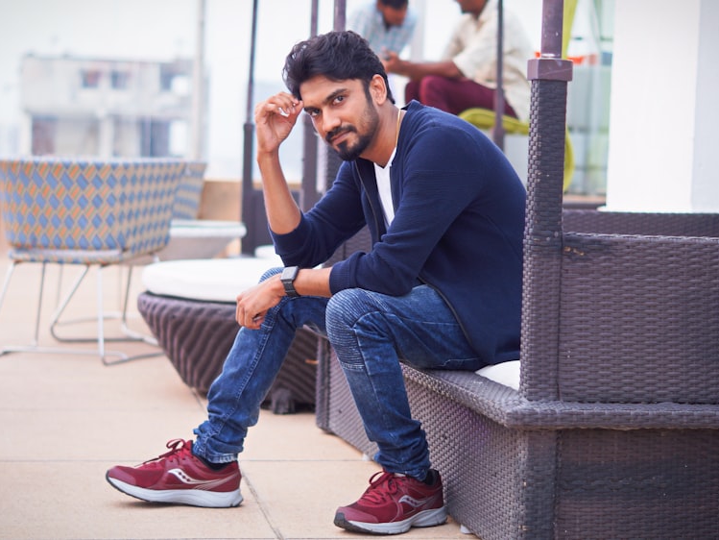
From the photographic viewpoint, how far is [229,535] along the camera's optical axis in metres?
2.17

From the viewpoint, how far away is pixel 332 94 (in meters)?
2.31

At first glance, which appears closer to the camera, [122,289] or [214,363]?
[214,363]

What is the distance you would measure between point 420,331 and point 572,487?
1.44 ft

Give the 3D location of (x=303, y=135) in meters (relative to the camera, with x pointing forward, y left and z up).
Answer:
(3.67, 0.18, 0.45)

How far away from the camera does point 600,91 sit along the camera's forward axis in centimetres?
683

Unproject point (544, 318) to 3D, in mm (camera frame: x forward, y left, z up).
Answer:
(1917, -320, -84)

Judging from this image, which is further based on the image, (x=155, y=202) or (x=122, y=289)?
(x=122, y=289)

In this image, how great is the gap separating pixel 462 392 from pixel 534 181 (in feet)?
1.44

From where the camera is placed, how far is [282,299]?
2.42 meters

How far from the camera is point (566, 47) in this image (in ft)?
15.9

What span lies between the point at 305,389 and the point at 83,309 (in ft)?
8.98

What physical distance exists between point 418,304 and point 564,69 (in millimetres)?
584

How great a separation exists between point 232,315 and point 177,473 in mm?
919

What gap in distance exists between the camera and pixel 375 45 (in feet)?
19.0

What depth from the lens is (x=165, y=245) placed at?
446cm

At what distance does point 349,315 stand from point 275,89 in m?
5.49

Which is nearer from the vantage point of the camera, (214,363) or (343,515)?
(343,515)

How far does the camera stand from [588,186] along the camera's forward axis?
6.73 meters

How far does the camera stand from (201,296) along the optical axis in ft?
10.8

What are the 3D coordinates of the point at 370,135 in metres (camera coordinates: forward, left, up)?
(2.33, -0.02, 0.28)

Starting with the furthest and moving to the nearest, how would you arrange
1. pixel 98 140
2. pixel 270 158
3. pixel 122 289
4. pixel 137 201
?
pixel 98 140
pixel 122 289
pixel 137 201
pixel 270 158

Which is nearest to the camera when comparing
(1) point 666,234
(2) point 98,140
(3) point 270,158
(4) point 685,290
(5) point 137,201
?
(4) point 685,290
